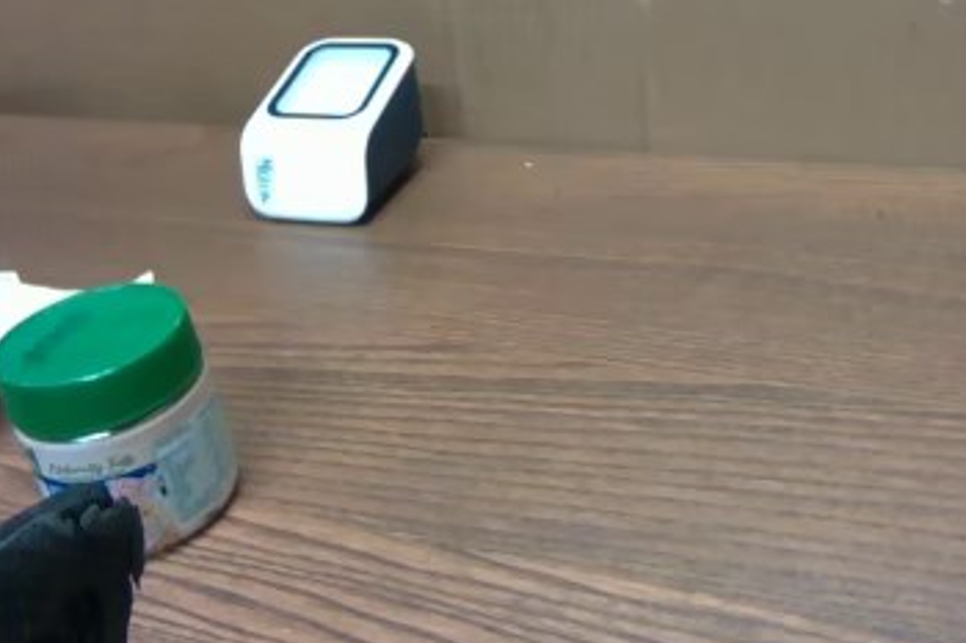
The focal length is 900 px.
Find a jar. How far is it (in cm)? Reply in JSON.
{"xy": [106, 387], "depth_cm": 29.9}
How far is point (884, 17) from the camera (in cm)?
56.7
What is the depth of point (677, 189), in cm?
59.4
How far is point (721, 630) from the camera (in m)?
0.29
